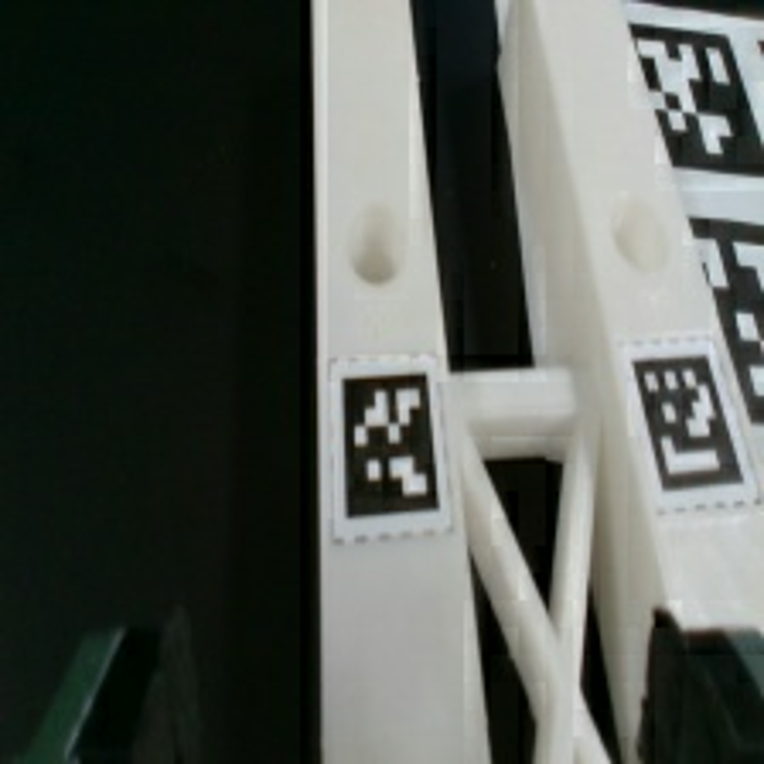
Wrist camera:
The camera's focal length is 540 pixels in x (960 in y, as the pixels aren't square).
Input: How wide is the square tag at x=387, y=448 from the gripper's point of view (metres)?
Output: Looks like 0.023 metres.
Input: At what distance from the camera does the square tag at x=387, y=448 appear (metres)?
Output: Depth: 0.112 metres.
